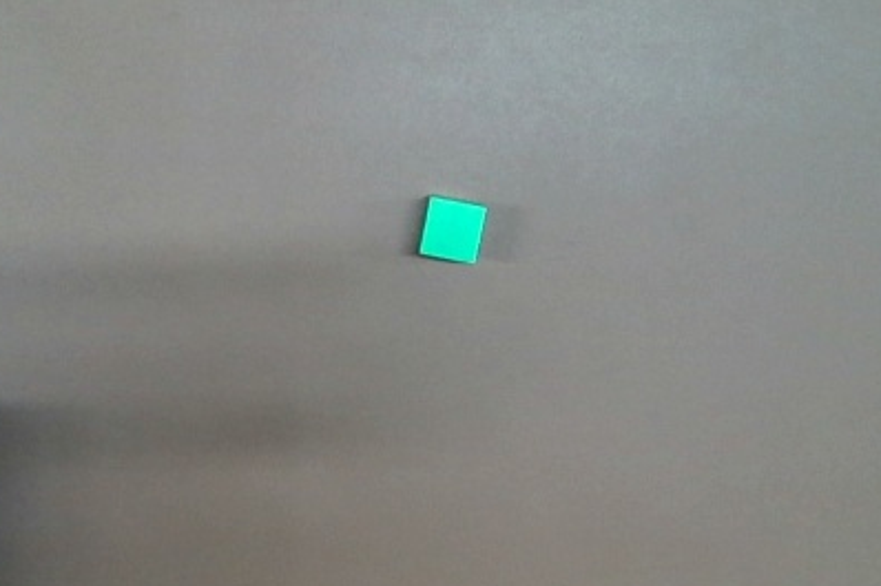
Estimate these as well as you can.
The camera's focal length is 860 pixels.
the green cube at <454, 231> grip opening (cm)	4
